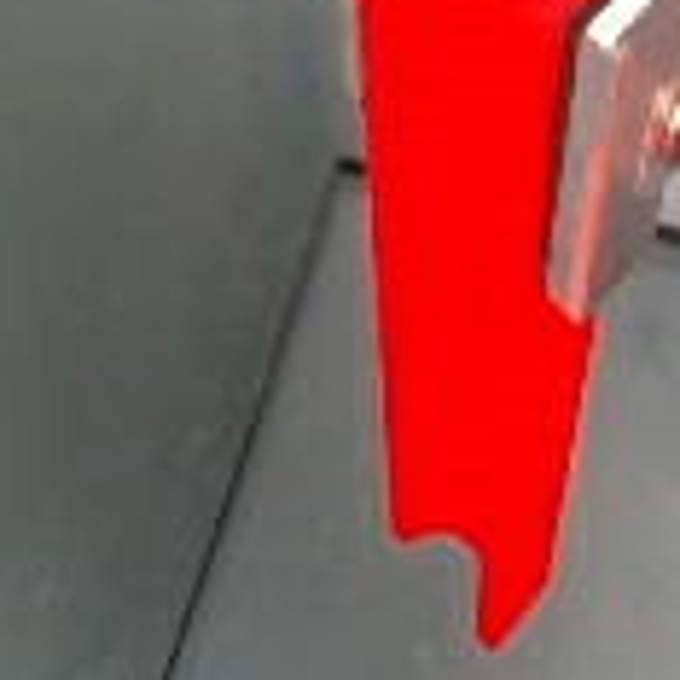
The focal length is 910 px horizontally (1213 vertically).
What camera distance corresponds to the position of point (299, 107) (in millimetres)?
445

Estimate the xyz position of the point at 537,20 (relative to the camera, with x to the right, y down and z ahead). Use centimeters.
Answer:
(2.7, -3.3, 12.4)

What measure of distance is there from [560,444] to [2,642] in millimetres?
200

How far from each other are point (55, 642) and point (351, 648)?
0.345 feet

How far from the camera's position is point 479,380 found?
20.2 centimetres

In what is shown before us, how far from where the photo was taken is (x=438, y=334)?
200 millimetres

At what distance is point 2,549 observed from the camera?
0.314 m

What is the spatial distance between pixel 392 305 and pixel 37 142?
20.3 centimetres

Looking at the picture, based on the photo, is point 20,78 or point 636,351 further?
point 636,351

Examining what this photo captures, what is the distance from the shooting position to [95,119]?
369 mm

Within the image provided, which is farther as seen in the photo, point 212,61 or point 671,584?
point 212,61

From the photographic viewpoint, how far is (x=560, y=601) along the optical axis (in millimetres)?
346

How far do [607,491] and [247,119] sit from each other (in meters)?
0.202

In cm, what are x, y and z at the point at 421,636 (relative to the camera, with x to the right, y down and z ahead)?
(3.2, 8.5, 34.7)

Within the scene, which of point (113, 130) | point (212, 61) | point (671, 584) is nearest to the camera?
point (671, 584)

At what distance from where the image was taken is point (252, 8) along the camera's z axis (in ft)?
1.429

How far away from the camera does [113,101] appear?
14.77 inches

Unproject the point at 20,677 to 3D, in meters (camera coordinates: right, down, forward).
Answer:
(-0.104, 0.083, 0.310)

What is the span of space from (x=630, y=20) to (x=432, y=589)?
0.265 meters

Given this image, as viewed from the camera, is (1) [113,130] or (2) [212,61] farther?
(2) [212,61]

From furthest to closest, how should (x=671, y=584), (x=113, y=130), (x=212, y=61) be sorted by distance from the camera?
(x=212, y=61), (x=113, y=130), (x=671, y=584)

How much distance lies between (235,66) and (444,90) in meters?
0.282

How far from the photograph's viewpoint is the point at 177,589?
1.157ft
